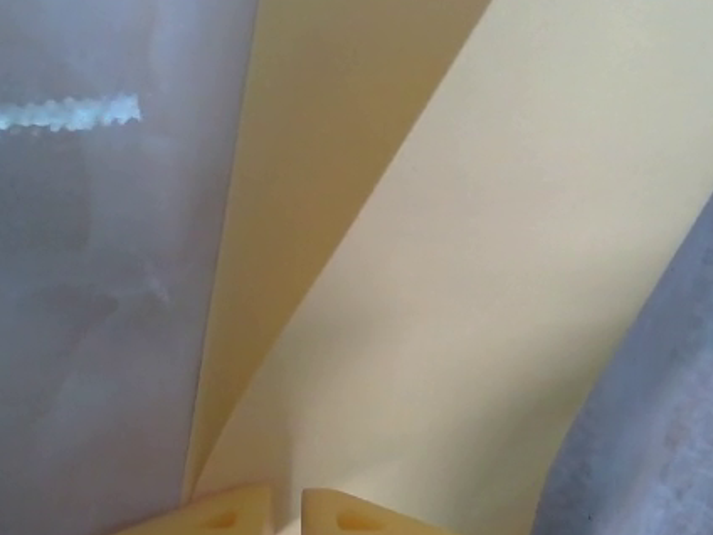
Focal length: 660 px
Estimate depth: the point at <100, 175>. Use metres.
Maybe 0.065 metres.
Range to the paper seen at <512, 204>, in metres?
0.118 metres or so.
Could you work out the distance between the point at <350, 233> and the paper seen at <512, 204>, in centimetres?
It's about 3.9 centimetres.
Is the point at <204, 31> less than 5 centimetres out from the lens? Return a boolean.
false
